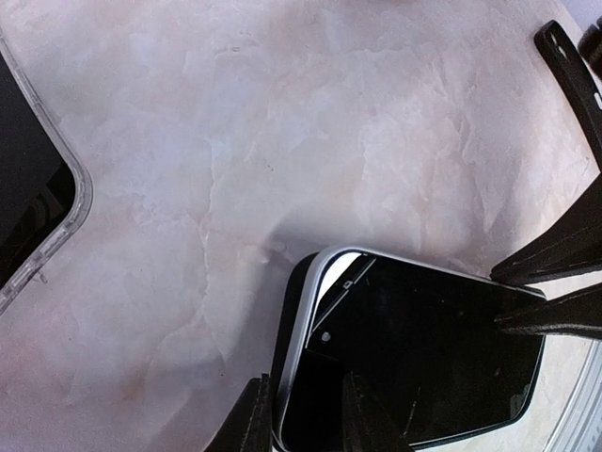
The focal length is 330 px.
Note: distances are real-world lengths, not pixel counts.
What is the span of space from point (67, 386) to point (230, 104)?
11.5 cm

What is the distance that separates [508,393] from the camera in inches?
5.16

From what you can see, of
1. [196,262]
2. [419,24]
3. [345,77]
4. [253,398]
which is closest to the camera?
[253,398]

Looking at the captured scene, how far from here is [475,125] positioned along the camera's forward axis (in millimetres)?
154

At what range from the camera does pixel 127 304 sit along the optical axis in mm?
95

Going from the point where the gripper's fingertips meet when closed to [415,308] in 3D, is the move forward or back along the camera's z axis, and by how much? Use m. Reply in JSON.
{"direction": "forward", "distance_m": 0.020}

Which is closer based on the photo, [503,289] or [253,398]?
[253,398]

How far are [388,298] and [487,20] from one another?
211 mm

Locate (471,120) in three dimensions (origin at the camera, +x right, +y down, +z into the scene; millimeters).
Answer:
(90, -56, 154)

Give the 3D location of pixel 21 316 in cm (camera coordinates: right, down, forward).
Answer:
(-9.4, 3.0, 8.1)

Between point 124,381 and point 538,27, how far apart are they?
1.260ft

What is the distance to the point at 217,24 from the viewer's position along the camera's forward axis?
0.114m

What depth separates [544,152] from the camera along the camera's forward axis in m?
0.179

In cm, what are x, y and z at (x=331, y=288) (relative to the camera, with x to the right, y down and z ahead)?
(1.0, 2.0, 10.5)

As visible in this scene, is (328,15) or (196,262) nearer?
(196,262)

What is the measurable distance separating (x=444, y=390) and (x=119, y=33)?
0.636 ft

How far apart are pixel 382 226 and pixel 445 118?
0.069 m

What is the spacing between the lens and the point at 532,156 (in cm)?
17.2

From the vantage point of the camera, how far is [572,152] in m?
0.197

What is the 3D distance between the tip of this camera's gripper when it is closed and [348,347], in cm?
2.1

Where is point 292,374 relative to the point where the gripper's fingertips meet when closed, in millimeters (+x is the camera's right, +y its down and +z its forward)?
(-4, -4, 5)

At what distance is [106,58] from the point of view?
3.88 inches

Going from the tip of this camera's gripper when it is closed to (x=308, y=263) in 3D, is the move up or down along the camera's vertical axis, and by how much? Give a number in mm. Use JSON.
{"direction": "up", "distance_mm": 39}

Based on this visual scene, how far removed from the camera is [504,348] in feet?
0.427

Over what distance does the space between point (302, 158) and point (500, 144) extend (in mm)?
121

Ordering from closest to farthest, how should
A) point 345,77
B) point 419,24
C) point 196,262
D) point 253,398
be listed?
point 253,398 → point 196,262 → point 345,77 → point 419,24

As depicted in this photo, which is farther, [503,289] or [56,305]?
[503,289]
